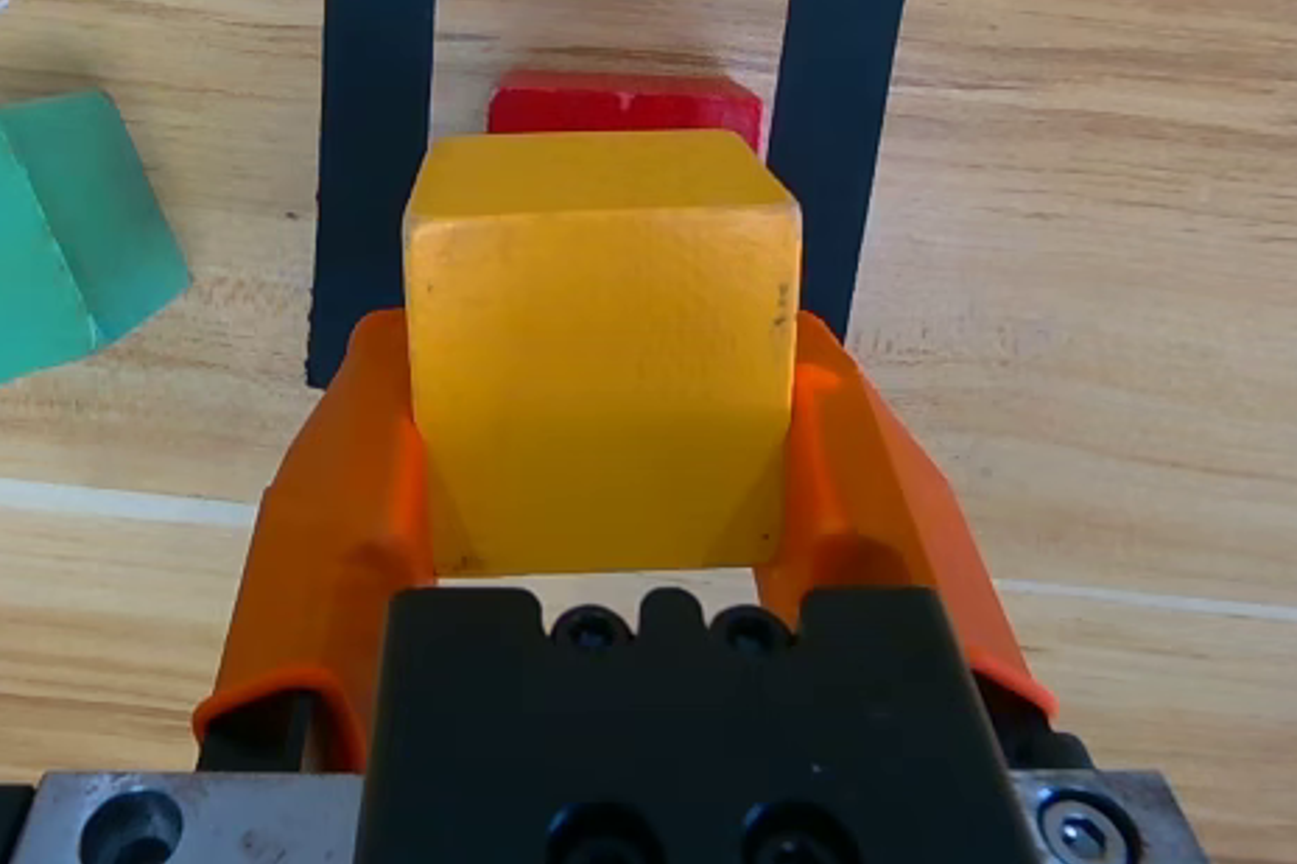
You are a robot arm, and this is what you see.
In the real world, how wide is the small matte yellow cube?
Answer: 3.8 cm
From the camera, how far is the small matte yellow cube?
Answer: 10.8 cm
